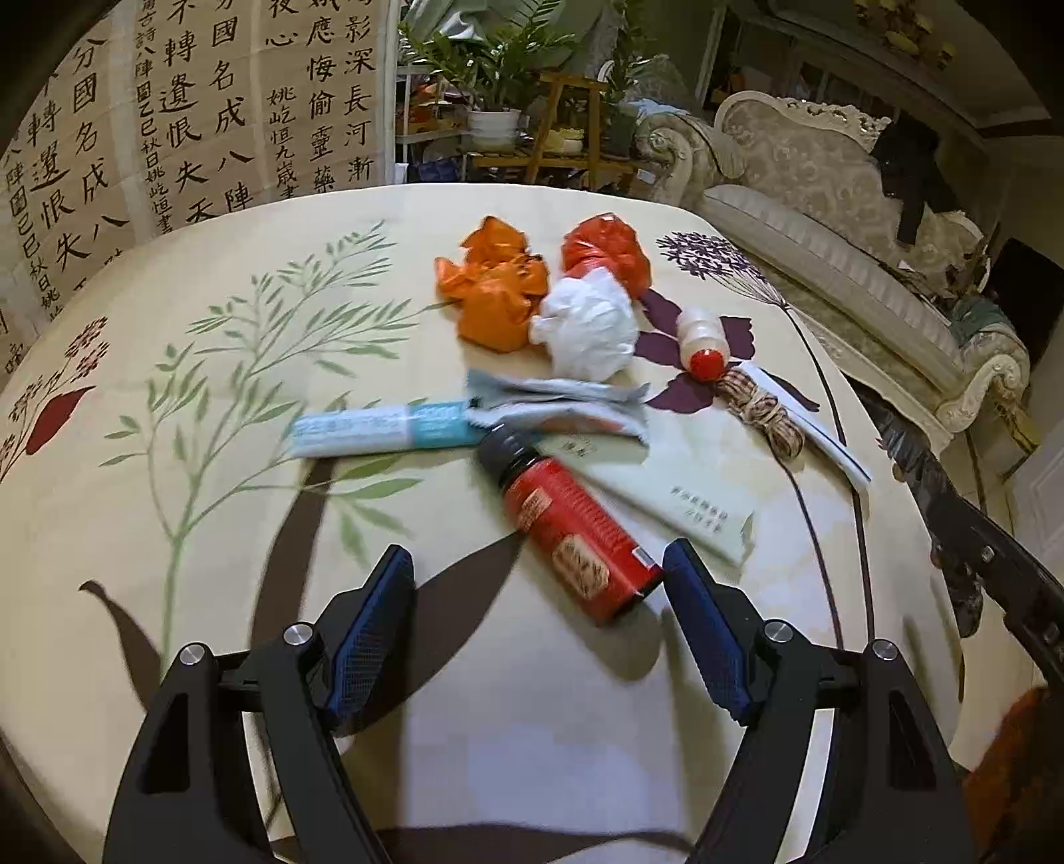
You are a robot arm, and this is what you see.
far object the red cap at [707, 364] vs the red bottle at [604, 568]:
red cap
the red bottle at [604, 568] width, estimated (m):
0.02
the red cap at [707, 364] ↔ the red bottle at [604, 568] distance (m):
0.12
